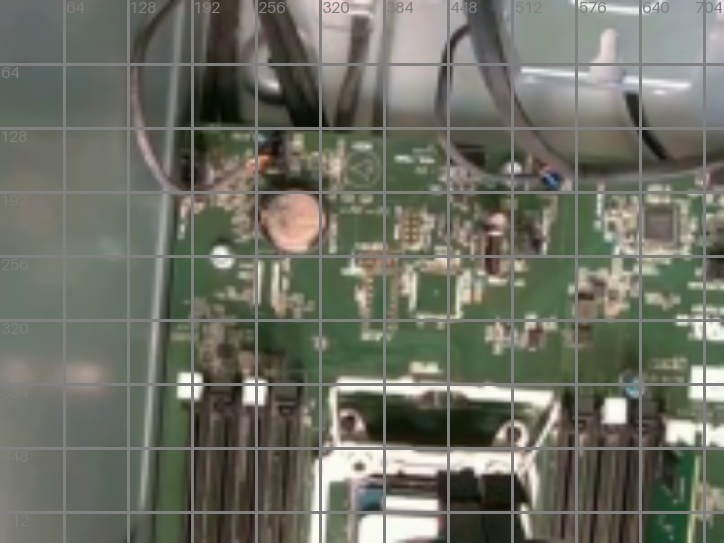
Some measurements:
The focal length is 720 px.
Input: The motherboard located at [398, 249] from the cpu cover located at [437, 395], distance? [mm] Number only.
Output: 52
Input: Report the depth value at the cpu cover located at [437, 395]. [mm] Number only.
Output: 245
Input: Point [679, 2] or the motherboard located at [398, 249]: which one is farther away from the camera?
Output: motherboard located at [398, 249]
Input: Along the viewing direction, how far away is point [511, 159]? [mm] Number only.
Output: 236
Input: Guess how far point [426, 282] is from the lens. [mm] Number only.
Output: 242
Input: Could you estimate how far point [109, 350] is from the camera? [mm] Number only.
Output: 209
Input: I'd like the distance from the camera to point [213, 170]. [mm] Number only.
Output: 244
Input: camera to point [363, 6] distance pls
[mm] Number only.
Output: 245
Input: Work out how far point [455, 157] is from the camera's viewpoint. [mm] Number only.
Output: 228
